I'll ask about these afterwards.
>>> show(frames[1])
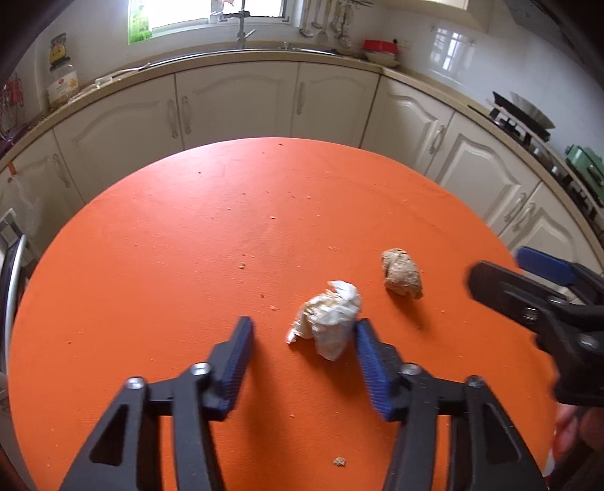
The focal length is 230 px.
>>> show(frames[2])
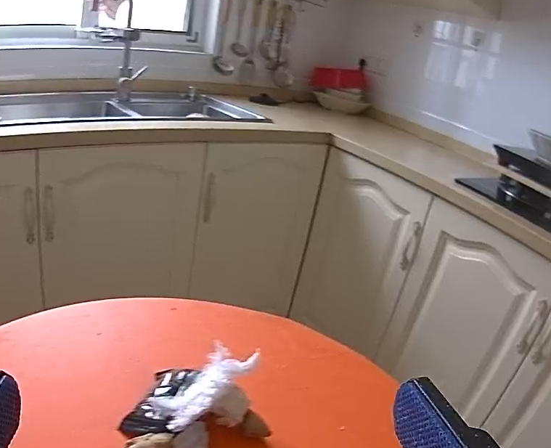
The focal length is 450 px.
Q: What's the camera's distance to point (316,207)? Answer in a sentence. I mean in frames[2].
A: The estimated depth of point (316,207) from the camera is 179.3 centimeters.
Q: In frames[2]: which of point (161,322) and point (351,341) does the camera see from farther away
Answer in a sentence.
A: Of point (161,322) and point (351,341), the more distant from the viewpoint is point (351,341).
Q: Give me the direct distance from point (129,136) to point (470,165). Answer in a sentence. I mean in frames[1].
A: The segment joining point (129,136) and point (470,165) has a length of 125.0 centimeters.
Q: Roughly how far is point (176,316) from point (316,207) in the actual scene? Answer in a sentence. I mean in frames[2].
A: The Euclidean distance from point (176,316) to point (316,207) measures 127.1 centimeters.
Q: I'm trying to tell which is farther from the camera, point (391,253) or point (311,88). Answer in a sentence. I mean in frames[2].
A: When point (391,253) and point (311,88) are compared by camera distance, the farther is point (311,88).
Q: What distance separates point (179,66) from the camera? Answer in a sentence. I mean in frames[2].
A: The depth of point (179,66) is 184.4 centimeters.
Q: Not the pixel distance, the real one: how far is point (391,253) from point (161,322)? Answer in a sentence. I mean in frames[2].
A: Between point (391,253) and point (161,322), the distance is 108.8 centimeters.
